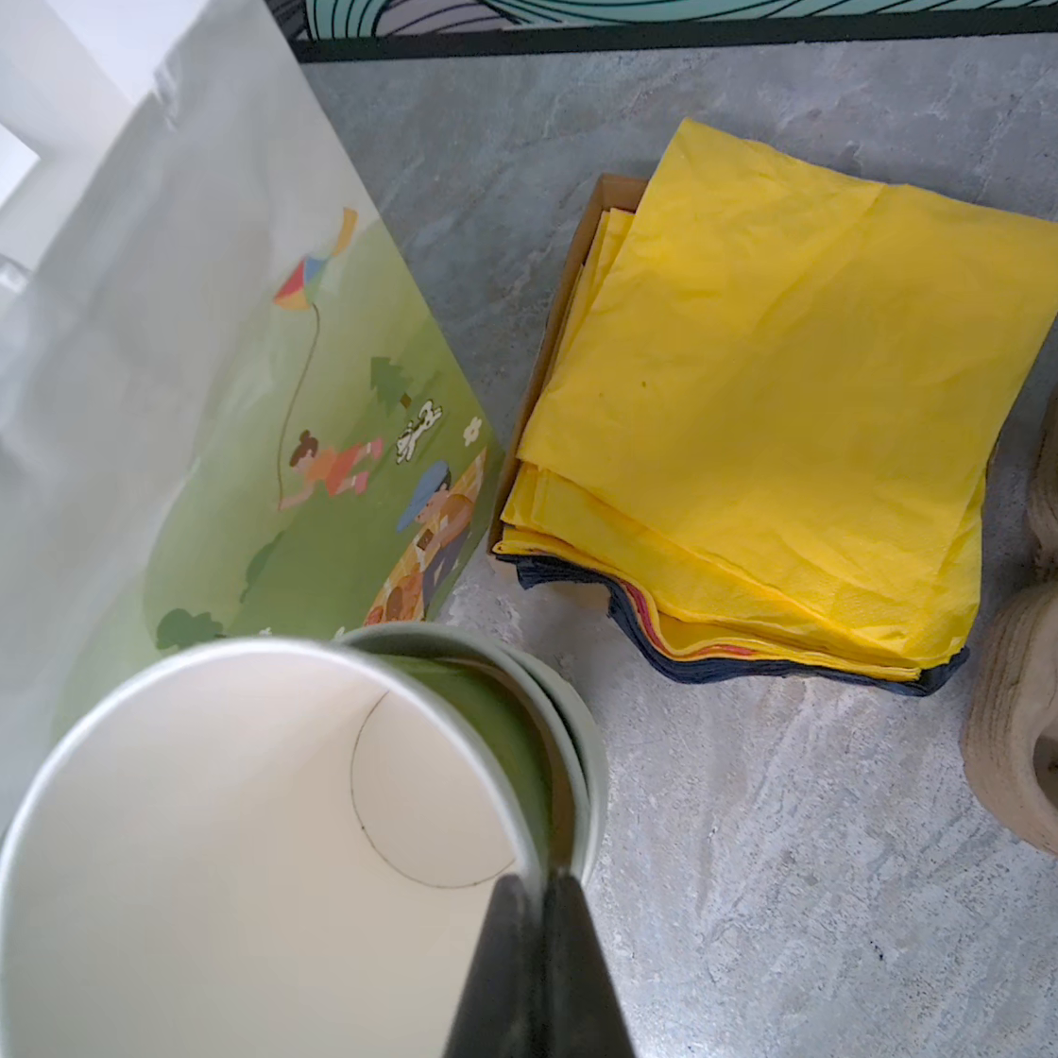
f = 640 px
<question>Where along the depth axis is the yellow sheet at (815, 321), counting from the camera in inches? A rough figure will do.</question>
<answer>13</answer>
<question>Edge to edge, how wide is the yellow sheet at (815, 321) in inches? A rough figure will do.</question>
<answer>8</answer>
